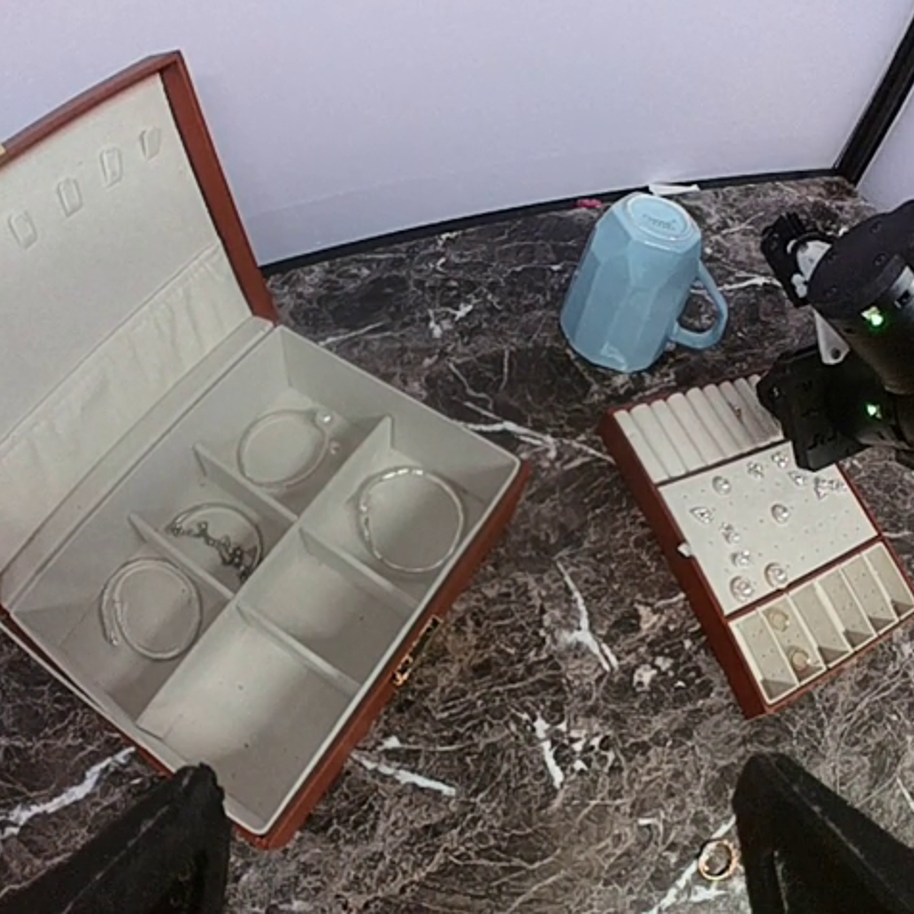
Question: Let me know the depth of the blue mug at pixel column 642, row 265. In m, please. Just the number.
Answer: 0.392

Question: Tell me how far the end effector's fingertips are from the box at pixel column 227, row 530. In m, please. Just the number.
Answer: 0.304

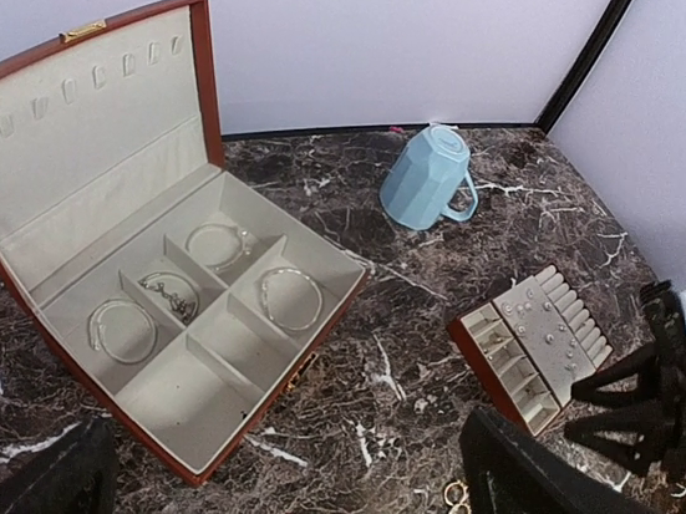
Question: Let me know the depth of the box at pixel column 182, row 295. In m, please. Just the number.
Answer: 0.379

Question: Tell me how far the end effector's fingertips are from the jewelry at pixel column 270, row 274. In m, please. Just the number.
Answer: 0.317

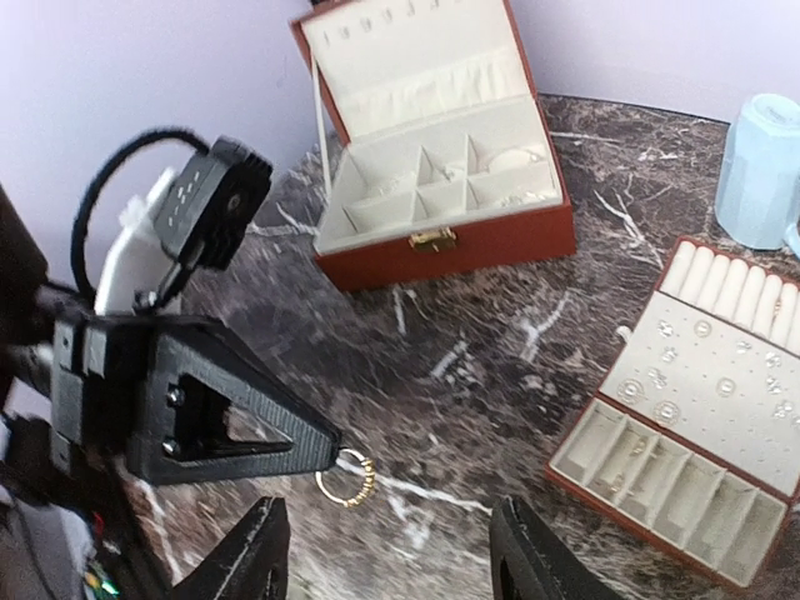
Question: Let me know the depth of the blue mug at pixel column 756, row 206. In m, please. Just the number.
Answer: 0.240

Question: Tell me how far the end effector's fingertips are from the box at pixel column 681, row 449. In m, please. Just the number.
Answer: 0.209

